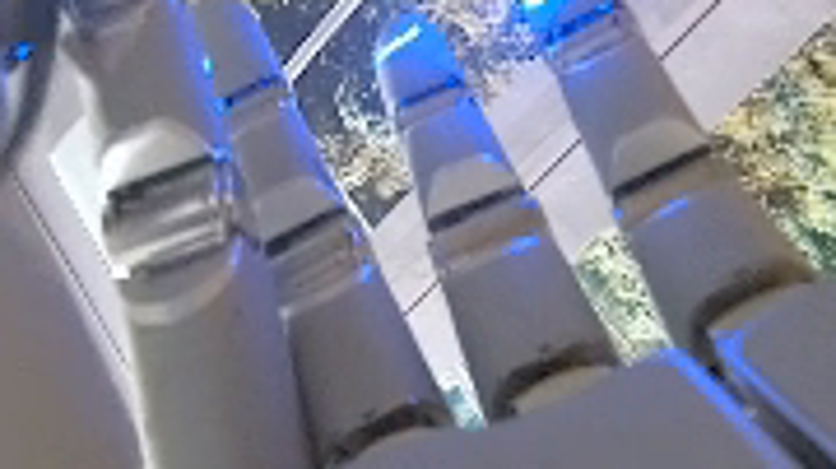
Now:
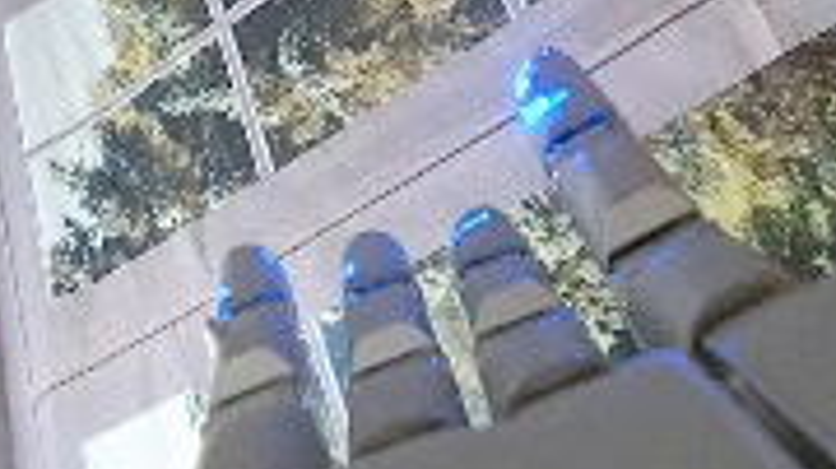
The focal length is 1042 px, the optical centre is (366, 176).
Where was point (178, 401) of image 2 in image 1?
out of view
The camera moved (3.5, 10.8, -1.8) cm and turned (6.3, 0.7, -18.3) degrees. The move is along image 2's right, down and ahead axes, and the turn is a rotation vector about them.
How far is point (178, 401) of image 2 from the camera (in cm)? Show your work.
Match in image 1: out of view, so can't triangulate
Depth ≈ 69.1 cm
